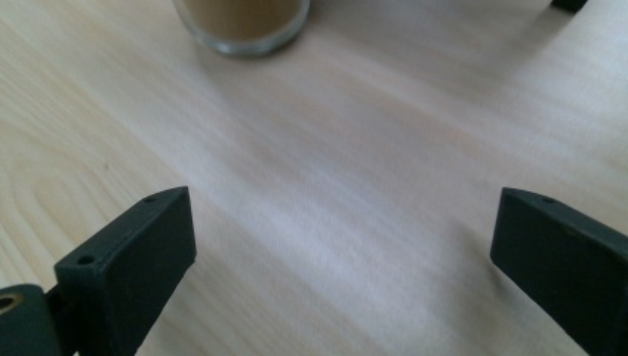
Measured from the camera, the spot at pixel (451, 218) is 9.6 centimeters away.
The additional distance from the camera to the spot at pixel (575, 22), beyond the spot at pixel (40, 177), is 3.5 centimeters.
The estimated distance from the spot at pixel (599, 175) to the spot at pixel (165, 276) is 12.9 centimeters.
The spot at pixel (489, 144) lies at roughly 10.8 centimeters from the camera.
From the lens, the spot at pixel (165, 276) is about 6.6 centimeters away.
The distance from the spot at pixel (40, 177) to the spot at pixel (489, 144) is 14.8 centimeters.
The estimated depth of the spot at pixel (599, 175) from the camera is 10.2 centimeters.
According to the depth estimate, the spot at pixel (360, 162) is 10.5 centimeters from the camera.
